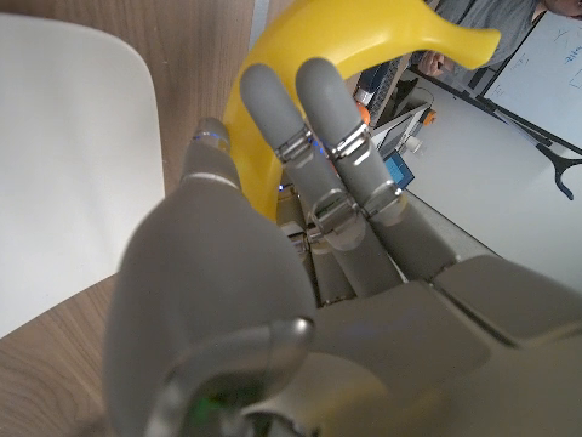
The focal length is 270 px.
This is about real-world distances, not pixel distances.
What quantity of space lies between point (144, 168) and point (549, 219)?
2502 millimetres

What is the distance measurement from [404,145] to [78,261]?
7.302 feet

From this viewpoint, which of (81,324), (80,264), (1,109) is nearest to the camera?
(1,109)

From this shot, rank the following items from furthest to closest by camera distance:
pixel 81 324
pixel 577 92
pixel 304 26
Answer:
1. pixel 577 92
2. pixel 81 324
3. pixel 304 26

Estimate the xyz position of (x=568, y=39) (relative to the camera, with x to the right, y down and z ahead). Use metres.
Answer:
(1.309, -0.775, 1.384)

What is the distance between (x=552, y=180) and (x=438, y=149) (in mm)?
685

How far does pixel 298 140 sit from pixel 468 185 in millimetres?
2436

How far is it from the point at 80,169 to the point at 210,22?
5.73 inches

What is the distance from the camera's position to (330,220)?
0.099 meters

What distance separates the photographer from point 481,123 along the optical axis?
6.288 ft

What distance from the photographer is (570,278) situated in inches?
77.13

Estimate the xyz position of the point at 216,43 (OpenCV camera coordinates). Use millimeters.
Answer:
(-65, -138, 234)

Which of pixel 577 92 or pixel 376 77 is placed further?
pixel 577 92

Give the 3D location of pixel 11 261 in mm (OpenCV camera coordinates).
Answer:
(-211, 30, 191)

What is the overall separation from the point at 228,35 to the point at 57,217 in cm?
19.7

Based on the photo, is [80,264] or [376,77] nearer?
[80,264]

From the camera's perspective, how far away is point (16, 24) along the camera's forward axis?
123mm

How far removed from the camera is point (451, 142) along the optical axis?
2080 millimetres

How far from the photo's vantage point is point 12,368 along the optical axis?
253mm

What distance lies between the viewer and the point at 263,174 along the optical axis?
133mm

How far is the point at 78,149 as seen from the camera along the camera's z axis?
18.1 centimetres

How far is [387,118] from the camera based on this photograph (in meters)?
1.522

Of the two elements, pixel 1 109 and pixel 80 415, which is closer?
pixel 1 109
